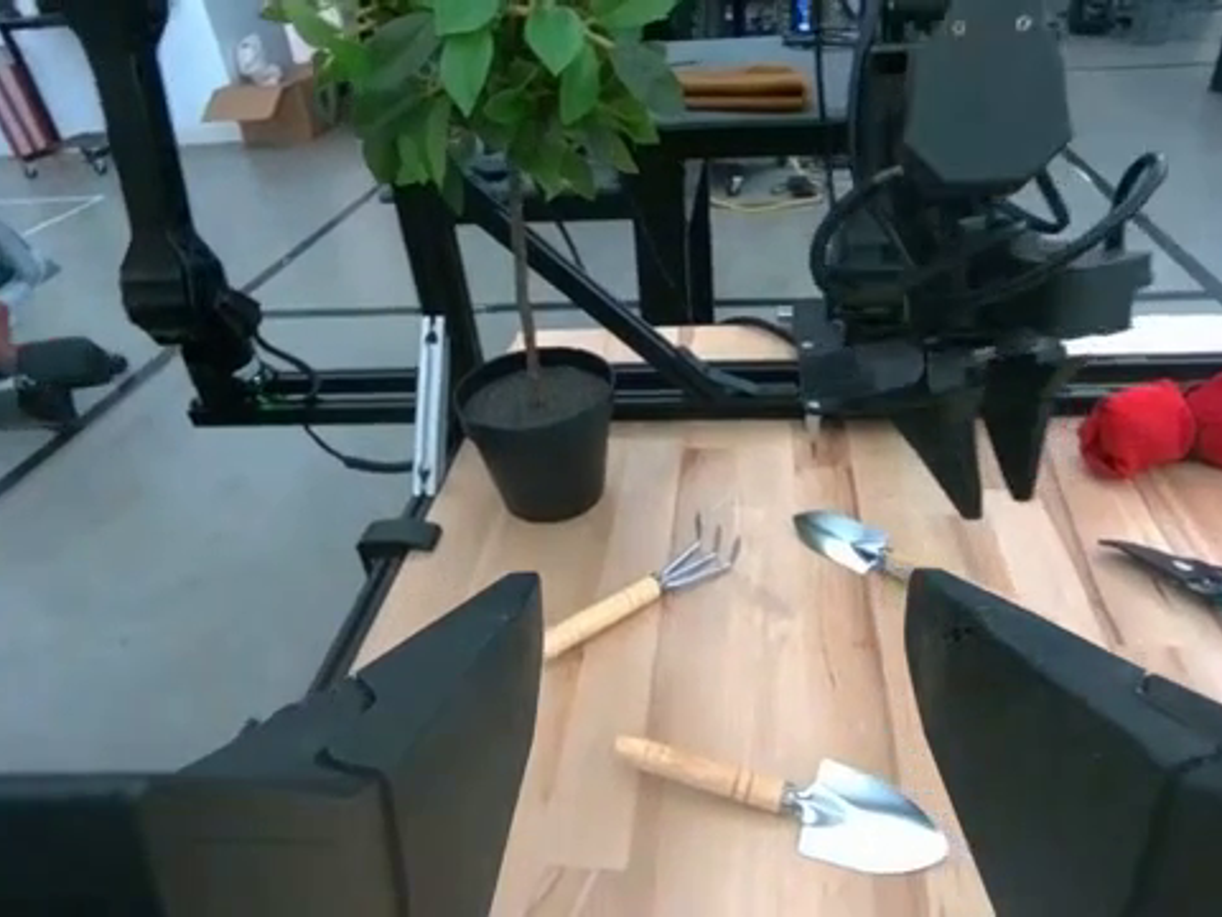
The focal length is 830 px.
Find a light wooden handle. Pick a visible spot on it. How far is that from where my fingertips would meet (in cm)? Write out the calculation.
Where the fingertips would meet: pixel (731, 604), depth ≈ 10.9 cm
Light wooden handle: pixel (729, 780), depth ≈ 42.5 cm
Forward = object depth - fingertip depth = 42.5 - 10.9 = 31.6 cm
Right of the fingertips ≈ 3.0 cm
Down from the fingertips ≈ 14.5 cm
Total distance = sqrt(forward^2 + right^2 + down^2) = sqrt(31.6^2 + 3.0^2 + 14.5^2) = 34.9 cm
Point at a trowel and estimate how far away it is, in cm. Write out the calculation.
Position in the image: (871, 831)
Edge pixels: (616, 741), (947, 851)
Span in pixels = sqrt((947 - 616)^2 + (851 - 741)^2) = 349 px
Physical span ≈ 17.3 cm
Depth = focal length * physical span / span in pixels = 830 * 17.3 / 349 = 41.1 cm
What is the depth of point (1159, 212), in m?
3.351
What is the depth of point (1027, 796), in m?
0.078
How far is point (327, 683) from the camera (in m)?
0.521
